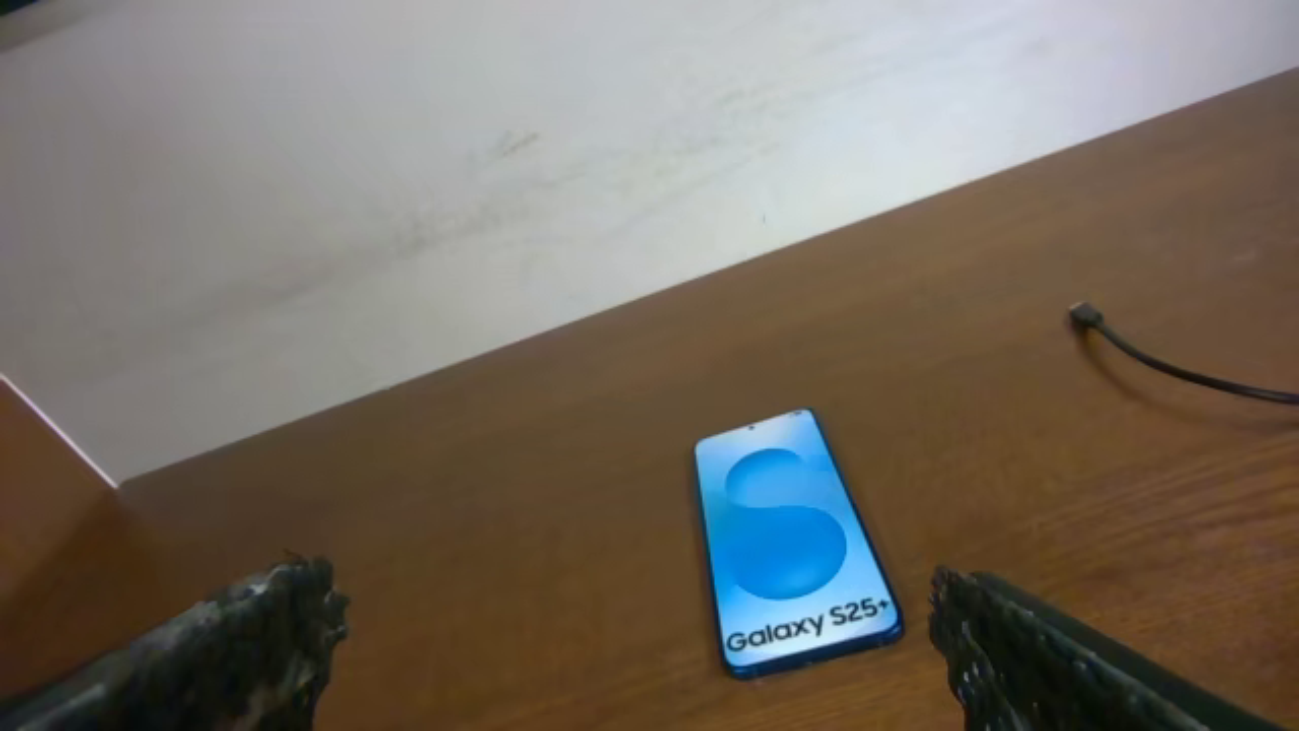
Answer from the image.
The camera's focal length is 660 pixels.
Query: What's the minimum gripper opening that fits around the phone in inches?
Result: approximately 3.0in
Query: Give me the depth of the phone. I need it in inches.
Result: approximately 11.3in
